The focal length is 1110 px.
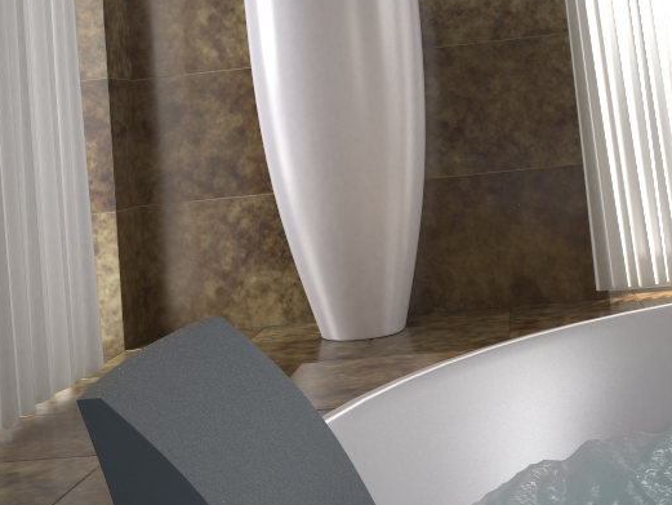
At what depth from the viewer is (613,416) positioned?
151cm

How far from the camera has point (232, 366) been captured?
41.5 inches

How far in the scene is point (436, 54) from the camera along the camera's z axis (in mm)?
3080

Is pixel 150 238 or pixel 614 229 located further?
pixel 150 238

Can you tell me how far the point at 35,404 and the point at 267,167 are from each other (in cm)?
96

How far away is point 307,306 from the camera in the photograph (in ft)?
10.5

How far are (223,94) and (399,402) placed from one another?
1993mm

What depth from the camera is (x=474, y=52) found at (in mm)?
3064

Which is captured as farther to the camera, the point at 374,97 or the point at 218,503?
the point at 374,97

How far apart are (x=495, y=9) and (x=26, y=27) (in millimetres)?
1305

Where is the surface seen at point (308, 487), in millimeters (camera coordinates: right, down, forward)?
(-22, 188, 1013)

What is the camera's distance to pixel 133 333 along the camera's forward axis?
125 inches

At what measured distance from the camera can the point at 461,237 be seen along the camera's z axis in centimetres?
313

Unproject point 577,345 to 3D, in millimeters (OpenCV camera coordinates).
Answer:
(320, 118, 1553)

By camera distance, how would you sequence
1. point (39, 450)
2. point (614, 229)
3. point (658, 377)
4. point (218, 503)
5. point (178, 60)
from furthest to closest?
point (178, 60)
point (614, 229)
point (39, 450)
point (658, 377)
point (218, 503)

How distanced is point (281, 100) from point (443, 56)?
565 mm

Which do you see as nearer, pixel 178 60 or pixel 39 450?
pixel 39 450

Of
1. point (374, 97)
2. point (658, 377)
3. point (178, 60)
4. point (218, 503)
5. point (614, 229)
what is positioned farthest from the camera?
point (178, 60)

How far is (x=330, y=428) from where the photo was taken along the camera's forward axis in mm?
1209

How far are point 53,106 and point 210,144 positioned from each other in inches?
28.5

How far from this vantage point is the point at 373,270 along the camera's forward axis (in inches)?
111

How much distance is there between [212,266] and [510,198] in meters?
0.85

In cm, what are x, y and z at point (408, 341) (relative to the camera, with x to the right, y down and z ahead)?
(17, 20, 278)
